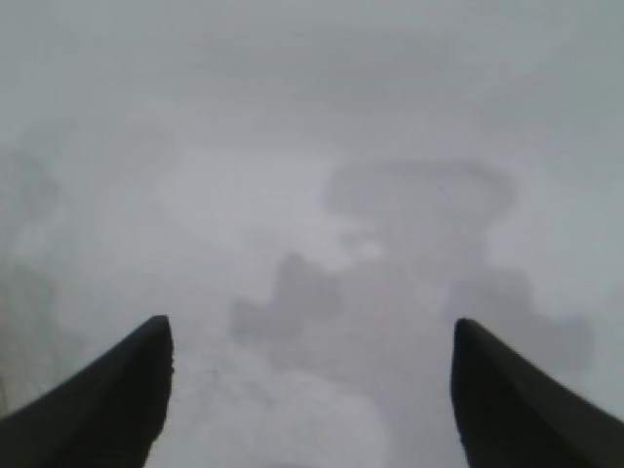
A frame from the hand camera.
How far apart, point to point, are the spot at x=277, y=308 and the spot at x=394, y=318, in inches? 2.4 in
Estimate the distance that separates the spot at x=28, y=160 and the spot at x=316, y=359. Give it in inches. 8.3 in
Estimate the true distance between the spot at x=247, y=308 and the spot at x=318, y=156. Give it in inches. 3.6 in
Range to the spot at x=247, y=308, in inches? 10.7 in
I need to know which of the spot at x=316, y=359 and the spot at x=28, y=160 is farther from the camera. the spot at x=28, y=160
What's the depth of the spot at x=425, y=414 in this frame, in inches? 9.7 in
